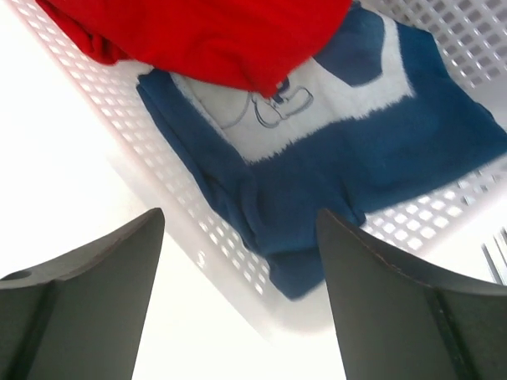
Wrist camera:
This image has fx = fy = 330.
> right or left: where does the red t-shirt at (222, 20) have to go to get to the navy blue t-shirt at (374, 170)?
right
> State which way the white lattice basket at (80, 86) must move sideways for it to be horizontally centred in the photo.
right
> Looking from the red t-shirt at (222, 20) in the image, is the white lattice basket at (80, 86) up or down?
down
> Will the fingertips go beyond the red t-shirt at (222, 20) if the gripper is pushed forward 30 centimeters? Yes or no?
yes
